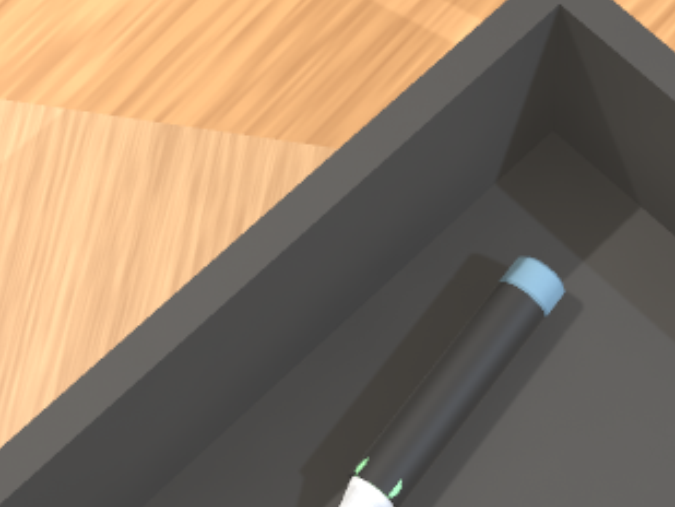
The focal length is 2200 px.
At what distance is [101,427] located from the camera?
546 mm

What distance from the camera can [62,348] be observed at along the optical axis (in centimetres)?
63.0

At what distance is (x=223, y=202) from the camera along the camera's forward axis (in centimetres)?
64.5

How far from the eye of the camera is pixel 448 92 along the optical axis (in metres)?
0.571

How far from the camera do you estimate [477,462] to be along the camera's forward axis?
604mm

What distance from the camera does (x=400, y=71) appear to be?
0.663m

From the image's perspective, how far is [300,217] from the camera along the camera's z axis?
559mm
